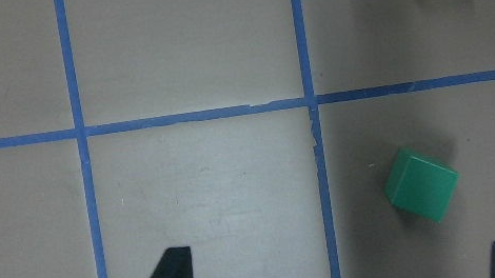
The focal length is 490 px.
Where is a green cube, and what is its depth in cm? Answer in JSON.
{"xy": [419, 185], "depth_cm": 44.6}
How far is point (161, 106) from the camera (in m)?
0.498
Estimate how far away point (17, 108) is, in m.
0.500
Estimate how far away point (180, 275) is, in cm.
13.2
